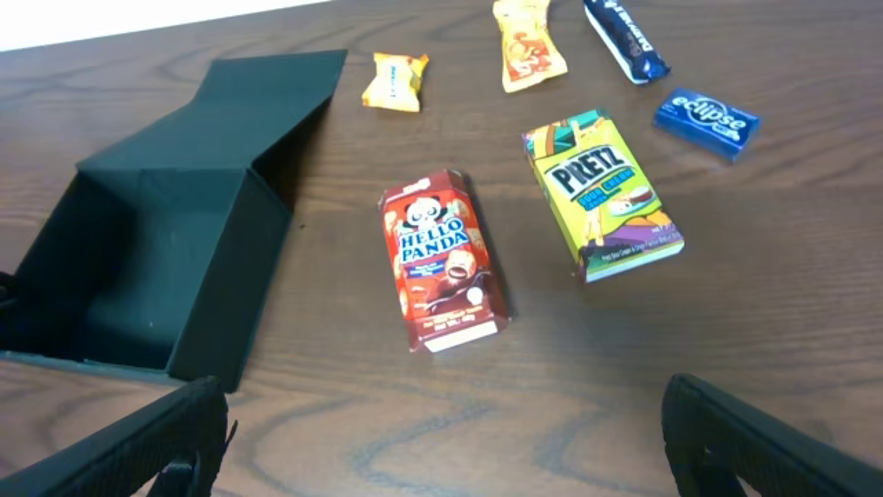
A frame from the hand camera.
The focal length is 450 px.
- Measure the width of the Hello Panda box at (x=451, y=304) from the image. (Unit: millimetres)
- 80mm
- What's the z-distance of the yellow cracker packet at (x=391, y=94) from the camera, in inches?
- 18.9in
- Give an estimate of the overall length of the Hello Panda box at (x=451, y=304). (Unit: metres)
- 0.142m
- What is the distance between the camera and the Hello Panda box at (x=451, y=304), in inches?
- 13.0in
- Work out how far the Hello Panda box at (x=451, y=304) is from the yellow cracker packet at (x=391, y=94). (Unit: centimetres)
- 26.0cm
